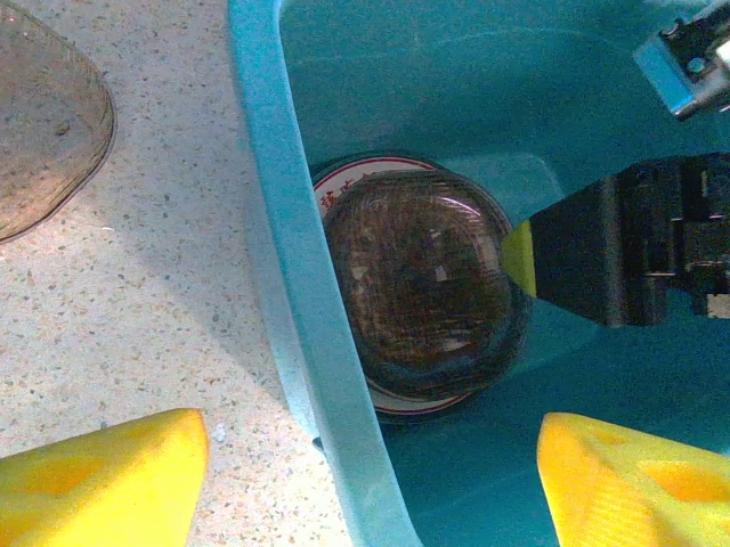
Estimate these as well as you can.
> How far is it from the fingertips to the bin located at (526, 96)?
10.7 inches
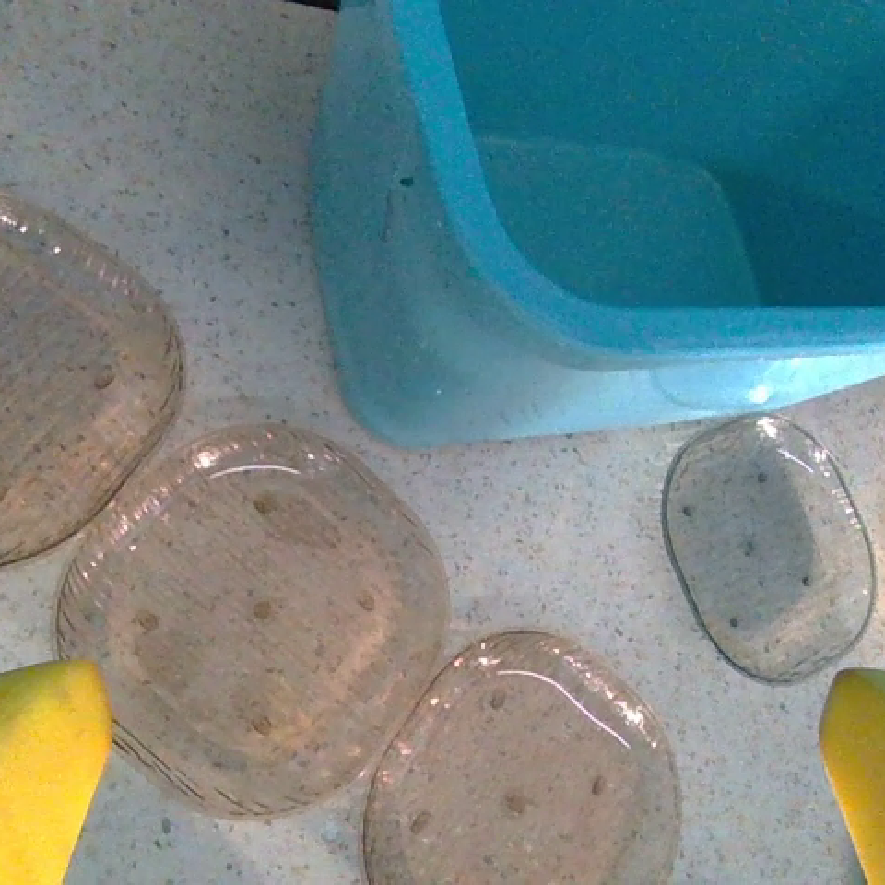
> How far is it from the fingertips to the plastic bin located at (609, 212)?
15.7 inches
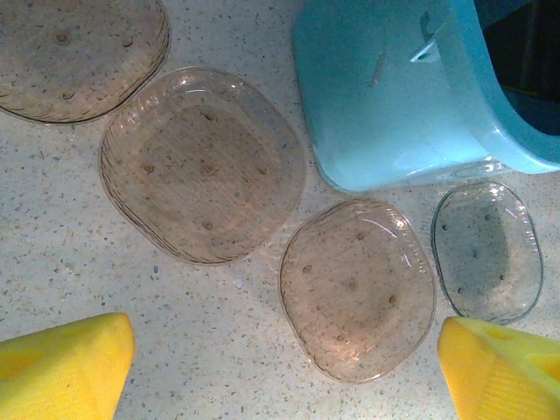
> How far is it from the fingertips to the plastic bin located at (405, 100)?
5.7 inches
